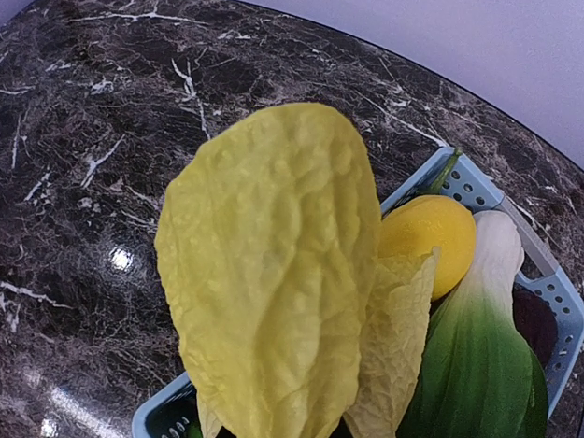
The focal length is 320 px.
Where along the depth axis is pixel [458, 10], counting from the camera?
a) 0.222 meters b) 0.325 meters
b) 0.325 meters
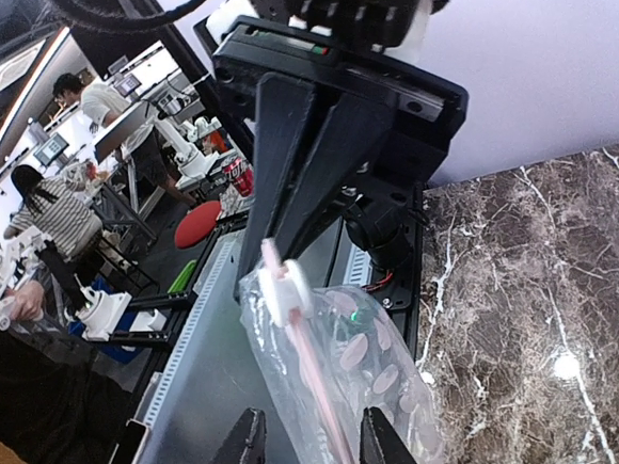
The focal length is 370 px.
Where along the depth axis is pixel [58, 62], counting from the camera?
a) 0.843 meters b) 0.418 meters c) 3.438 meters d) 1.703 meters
c) 3.438 meters
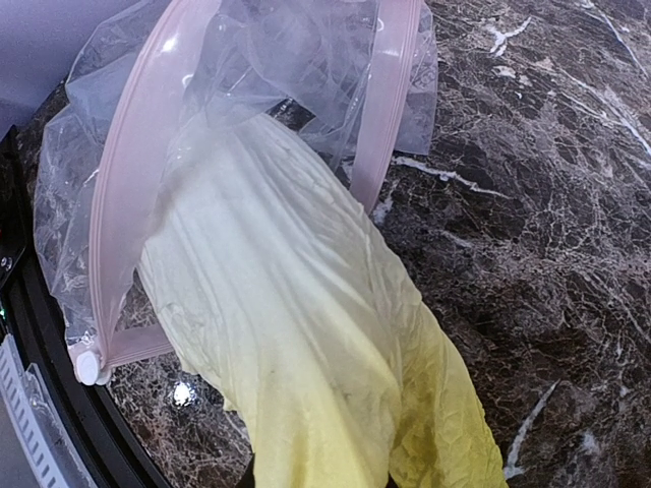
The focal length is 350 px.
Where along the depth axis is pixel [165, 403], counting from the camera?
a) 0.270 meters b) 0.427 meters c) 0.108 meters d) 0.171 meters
d) 0.171 meters
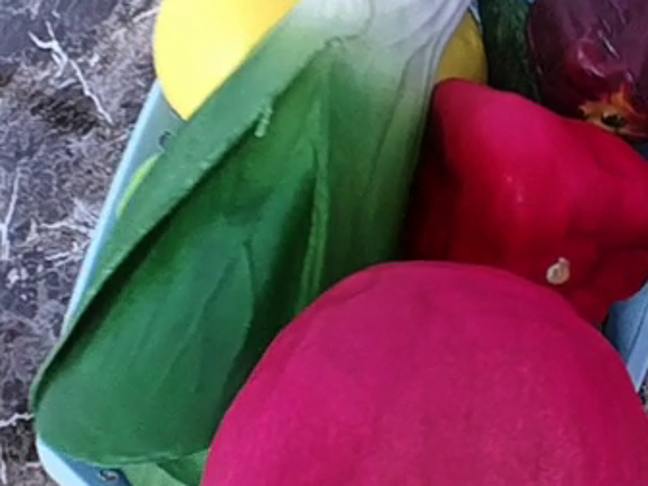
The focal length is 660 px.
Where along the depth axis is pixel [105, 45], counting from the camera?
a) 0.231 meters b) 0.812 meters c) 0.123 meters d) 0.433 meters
d) 0.433 meters
